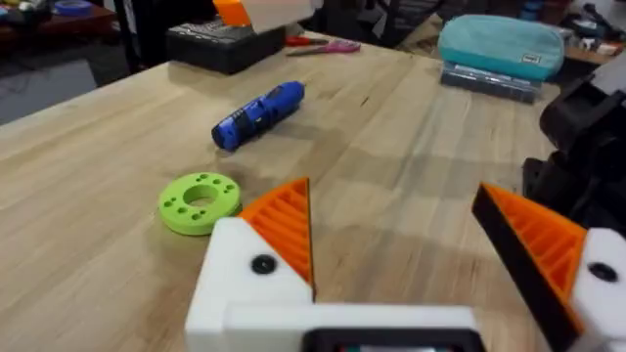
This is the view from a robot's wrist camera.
How far is the surface at (515, 156) from me, looking through this camera?
[A] 352 millimetres
[B] 552 millimetres
[C] 224 millimetres
Answer:
[B] 552 millimetres
How far is the surface at (335, 233) from me, looking through this camera?
[A] 227 millimetres
[B] 396 millimetres
[C] 130 millimetres
Answer:
[B] 396 millimetres
How far is the surface at (431, 205) from me, looking through this camera?
[A] 444 millimetres
[B] 3268 millimetres
[C] 1680 millimetres
[D] 864 millimetres
Answer:
[A] 444 millimetres
How far is the surface at (577, 53) from me, looking through this camera?
[A] 2429 millimetres
[B] 1279 millimetres
Answer:
[B] 1279 millimetres
How far is the surface at (124, 316) from me, looking through this camera?
[A] 495 millimetres
[B] 111 millimetres
[C] 301 millimetres
[D] 183 millimetres
Answer:
[C] 301 millimetres
How far is the surface at (519, 305) from me, looking through this camera?
[A] 2578 millimetres
[B] 664 millimetres
[C] 337 millimetres
[D] 1308 millimetres
Answer:
[C] 337 millimetres
What is the depth value of the surface at (401, 293)?
[A] 184 millimetres
[B] 338 millimetres
Answer:
[B] 338 millimetres
